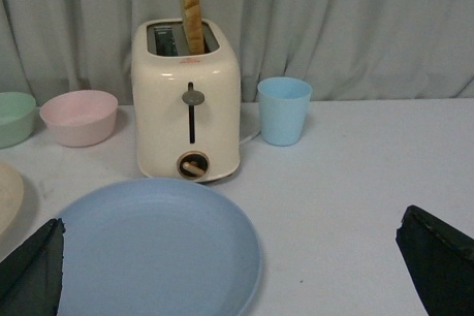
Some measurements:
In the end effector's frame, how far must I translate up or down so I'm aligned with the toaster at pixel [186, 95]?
down by 12.2 centimetres

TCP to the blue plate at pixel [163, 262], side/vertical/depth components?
left by 2.6 centimetres, down by 25.6 centimetres, forward by 21.6 centimetres

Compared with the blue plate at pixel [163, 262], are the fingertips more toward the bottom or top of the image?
top

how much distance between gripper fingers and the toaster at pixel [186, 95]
~34.9 centimetres

